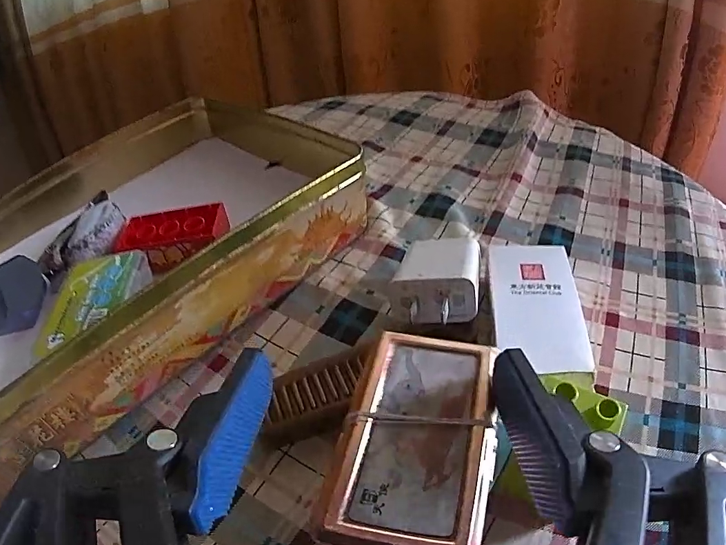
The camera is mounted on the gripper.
Q1. To guide a person at the camera from the brown comb to the white charger, do I say go right or left?
A1. right

Q2. Would a depth camera at this viewpoint give the green brick seen at (x=589, y=402) a lesser depth reading than the white charger?
A2. yes

Q3. Poking the green brick seen at (x=589, y=402) so it moves toward the image's vertical centre line: right or left side?
A3. right

Q4. Suppose a person claims the white charger is farther from the lens than the green brick seen at (x=589, y=402). Is that person wrong or right?
A4. right

Q5. Suppose the picture is reflected across a vertical line. Would the white charger then sit to the right or left of the green brick seen at (x=589, y=402)?
A5. right

Q6. Someone sees this photo directly on a screen. Which half, left or right, should they look at to find the white carton seen at (x=541, y=316)?
A6. right

